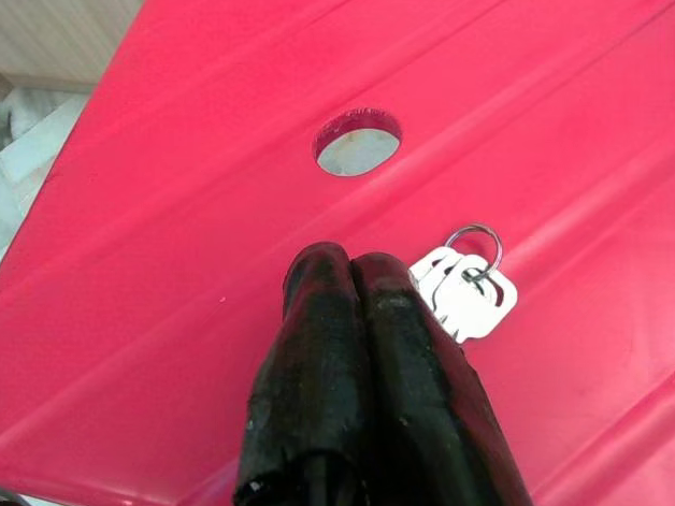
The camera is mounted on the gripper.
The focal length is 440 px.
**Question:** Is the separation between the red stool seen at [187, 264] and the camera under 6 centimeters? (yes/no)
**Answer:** no

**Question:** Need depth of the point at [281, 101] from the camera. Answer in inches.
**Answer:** 6.9 inches

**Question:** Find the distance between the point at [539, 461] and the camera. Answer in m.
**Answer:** 0.100 meters

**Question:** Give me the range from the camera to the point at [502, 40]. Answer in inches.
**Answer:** 6.5 inches

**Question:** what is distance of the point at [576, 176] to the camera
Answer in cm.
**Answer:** 13.3 centimeters

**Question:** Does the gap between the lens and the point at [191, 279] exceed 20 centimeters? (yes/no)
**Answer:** no

